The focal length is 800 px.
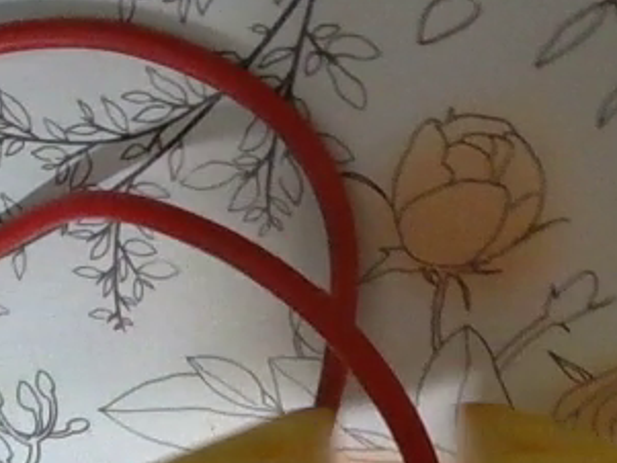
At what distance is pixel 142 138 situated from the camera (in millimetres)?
91

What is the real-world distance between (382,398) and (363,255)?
0.017m

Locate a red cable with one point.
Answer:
(138, 212)

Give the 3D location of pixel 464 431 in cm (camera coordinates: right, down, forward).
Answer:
(1.7, 2.1, 8.7)

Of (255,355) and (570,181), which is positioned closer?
(570,181)

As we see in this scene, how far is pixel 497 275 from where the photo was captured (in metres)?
0.088

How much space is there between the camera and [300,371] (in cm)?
10.2

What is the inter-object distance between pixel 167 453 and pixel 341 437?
26 mm

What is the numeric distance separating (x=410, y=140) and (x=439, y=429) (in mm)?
39

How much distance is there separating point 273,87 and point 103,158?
0.076 feet

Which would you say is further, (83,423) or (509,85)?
(83,423)

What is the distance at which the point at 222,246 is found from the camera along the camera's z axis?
0.094 meters

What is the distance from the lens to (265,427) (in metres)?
0.087

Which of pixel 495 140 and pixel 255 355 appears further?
pixel 255 355

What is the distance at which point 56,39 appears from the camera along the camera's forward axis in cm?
8.6

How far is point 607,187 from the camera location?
79 millimetres

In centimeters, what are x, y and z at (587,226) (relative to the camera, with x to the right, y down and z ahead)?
(2.9, 0.0, 8.2)

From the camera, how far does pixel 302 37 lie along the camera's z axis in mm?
80
